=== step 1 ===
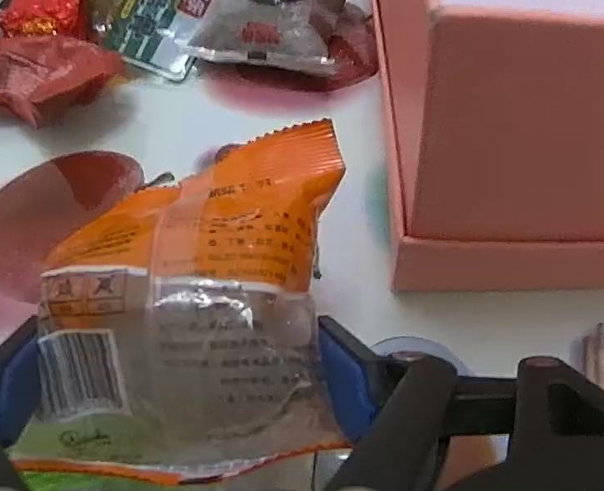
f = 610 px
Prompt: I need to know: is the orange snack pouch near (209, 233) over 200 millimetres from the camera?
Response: nope

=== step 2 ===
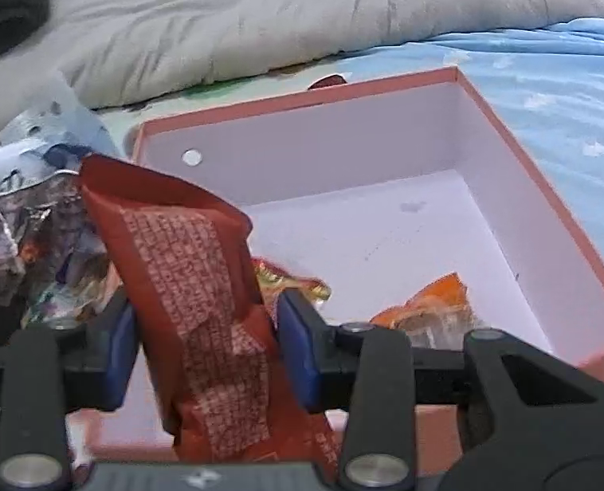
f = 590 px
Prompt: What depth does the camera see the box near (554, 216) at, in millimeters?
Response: 379

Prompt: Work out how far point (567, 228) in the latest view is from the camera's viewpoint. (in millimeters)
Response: 361

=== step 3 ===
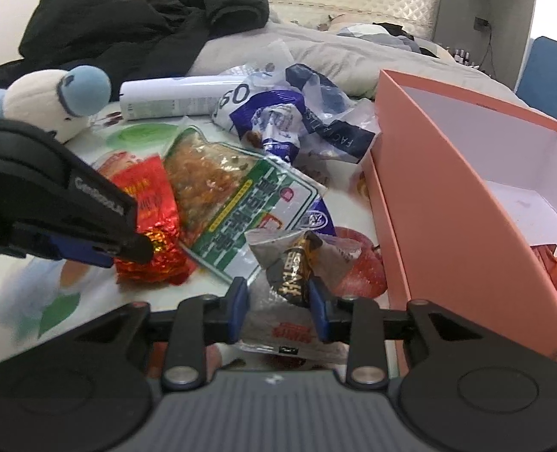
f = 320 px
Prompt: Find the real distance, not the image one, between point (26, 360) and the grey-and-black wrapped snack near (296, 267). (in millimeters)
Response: 108

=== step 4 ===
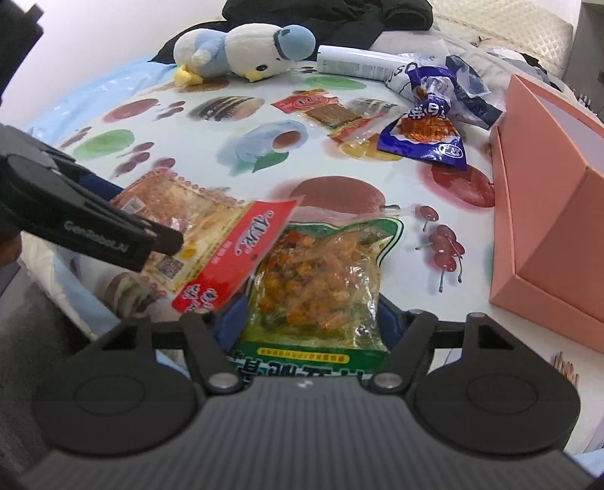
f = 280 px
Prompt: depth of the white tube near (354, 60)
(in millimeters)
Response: 443

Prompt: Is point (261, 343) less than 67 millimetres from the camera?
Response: nope

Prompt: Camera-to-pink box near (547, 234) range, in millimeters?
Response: 115

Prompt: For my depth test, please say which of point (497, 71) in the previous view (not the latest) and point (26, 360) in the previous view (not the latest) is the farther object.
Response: point (497, 71) in the previous view (not the latest)

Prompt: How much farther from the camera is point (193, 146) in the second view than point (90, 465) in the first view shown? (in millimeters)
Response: 419

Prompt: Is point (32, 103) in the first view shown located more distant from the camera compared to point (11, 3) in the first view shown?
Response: nope

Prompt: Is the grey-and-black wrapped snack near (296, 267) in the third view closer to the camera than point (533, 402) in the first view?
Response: nope

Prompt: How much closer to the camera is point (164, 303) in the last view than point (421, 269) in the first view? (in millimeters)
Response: 55

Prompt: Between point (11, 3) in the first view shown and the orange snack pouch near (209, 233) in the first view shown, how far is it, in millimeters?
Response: 279

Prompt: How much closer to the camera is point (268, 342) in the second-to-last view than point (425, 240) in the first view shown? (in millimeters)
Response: 65

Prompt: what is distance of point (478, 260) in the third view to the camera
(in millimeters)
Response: 109

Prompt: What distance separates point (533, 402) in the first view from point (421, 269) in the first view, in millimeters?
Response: 128

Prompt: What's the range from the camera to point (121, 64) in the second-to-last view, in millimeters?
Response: 458

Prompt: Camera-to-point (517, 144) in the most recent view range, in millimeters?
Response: 209

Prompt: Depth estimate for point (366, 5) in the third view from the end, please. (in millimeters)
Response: 783

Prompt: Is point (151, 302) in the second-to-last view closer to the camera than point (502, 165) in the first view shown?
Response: nope

